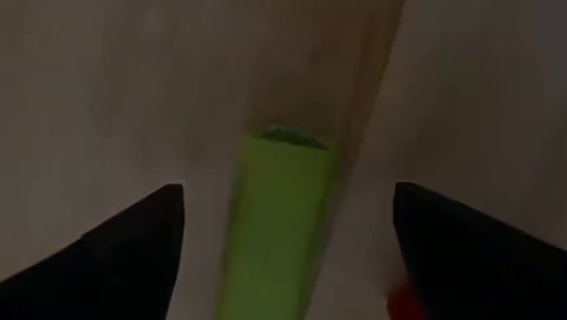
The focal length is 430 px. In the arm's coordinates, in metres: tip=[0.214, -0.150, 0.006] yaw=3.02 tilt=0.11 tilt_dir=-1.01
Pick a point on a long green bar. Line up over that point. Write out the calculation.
Long green bar: pixel (275, 234)
Going straight down, the gripper lands at: (290, 185)
Error right in the picture: about -0.004 m
Error up in the picture: about -0.016 m
Picture right, in the arm's axes = (cos(yaw), sin(yaw)) = (cos(3.02), sin(3.02)) = (-0.993, 0.121)
Picture up, in the arm's axes = (-sin(yaw), cos(yaw)) = (-0.121, -0.993)
Move = error right * picture right + error up * picture up = -0.004 * (-0.993, 0.121) + (-0.016) * (-0.121, -0.993) = (0.006, 0.015) m
New position = tip + move = (0.214, -0.150) + (0.006, 0.015) = (0.220, -0.135) m
Distance to move = sqrt(0.006^2 + 0.015^2) = 0.016 m
Lined up to begin with (within 0.02 m)? 0.016 < 0.02, so yes
